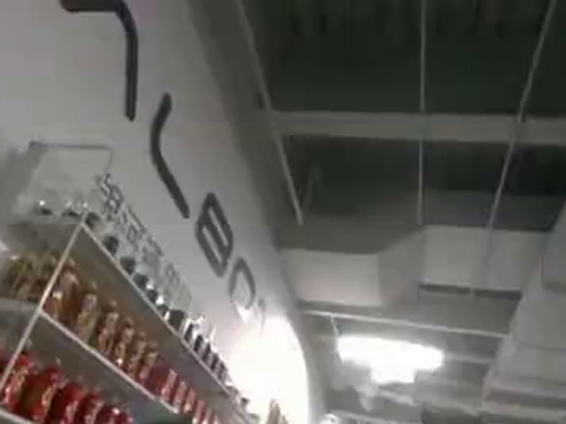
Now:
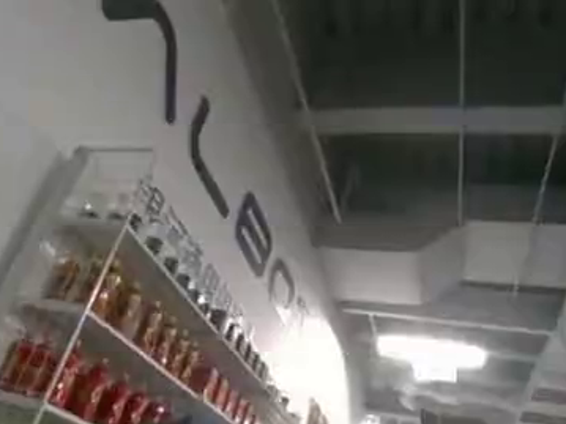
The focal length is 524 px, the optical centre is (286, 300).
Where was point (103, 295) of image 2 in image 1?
[56, 294]
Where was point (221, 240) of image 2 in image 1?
[181, 239]
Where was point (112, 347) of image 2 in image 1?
[65, 348]
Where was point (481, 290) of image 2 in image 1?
[439, 293]
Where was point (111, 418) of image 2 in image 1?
[62, 421]
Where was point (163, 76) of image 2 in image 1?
[122, 72]
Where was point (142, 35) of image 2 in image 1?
[102, 31]
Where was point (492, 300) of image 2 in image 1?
[449, 303]
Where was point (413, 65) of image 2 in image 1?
[375, 71]
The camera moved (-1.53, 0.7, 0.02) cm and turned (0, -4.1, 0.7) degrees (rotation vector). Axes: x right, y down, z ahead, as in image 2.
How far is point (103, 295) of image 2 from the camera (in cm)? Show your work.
Match in image 1: (56, 294)
Lens distortion: small
Without the rotation = (56, 294) rotated by (0, 4.1, -0.7) degrees = (99, 297)
Disparity in x = 99 - 103 = -4 px, too small to triangulate
Estimated depth ≈ 183.0 cm
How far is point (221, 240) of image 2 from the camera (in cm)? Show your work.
Match in image 1: (181, 239)
Lens distortion: small
Without the rotation = (181, 239) rotated by (0, 4.1, -0.7) degrees = (219, 241)
Disparity in x = 219 - 221 = -2 px, too small to triangulate
Estimated depth ≈ 325.5 cm
